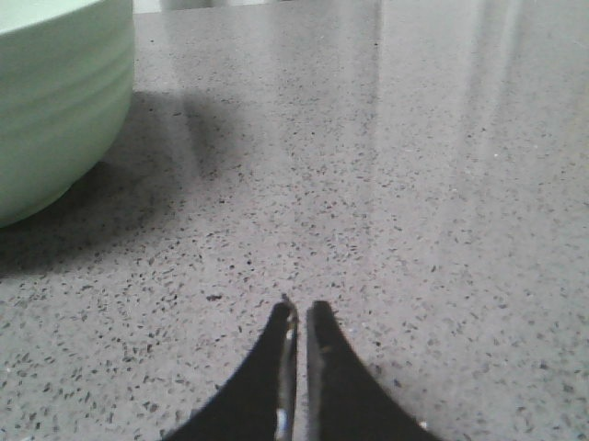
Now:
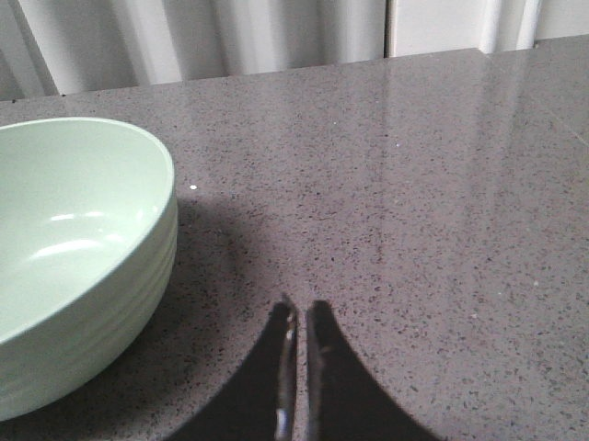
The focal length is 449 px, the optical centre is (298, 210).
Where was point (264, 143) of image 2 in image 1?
[246, 51]
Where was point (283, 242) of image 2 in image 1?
[260, 121]
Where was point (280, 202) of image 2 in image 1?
[258, 93]
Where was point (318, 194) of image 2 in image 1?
[301, 87]
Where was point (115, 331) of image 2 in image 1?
[48, 127]
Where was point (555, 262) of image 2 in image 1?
[557, 130]
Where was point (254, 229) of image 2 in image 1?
[229, 112]
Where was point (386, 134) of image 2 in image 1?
[376, 43]
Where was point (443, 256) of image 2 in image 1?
[434, 128]
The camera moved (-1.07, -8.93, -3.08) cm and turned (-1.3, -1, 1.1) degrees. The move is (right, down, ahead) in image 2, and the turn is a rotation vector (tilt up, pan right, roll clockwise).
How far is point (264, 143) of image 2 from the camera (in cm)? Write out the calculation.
Same point in image 1: (246, 51)
Lens distortion: small
Corrected for the turn = (246, 51) rotated by (1.3, 1, -1.1) degrees = (250, 41)
Disparity in y = 41 - 143 = -102 px
Pixels from centre = 41 - 210 = -169 px
Depth = (focal length * move down - pixels from centre * move ahead) / disparity = (449 * (-8.93) - (-169) * (-3.08)) / (-102) = (-4009.57 - 520.52) / (-102) = -4530.09 / (-102) = 44.4 cm
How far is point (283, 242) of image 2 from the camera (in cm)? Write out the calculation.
Same point in image 1: (260, 121)
Lens distortion: small
Corrected for the turn = (260, 121) rotated by (1.3, 1, -1.1) degrees = (266, 111)
Disparity in y = 111 - 242 = -131 px
Pixels from centre = 111 - 210 = -99 px
Depth = (focal length * move down - pixels from centre * move ahead) / disparity = (449 * (-8.93) - (-99) * (-3.08)) / (-131) = (-4009.57 - 304.92) / (-131) = -4314.49 / (-131) = 32.9 cm
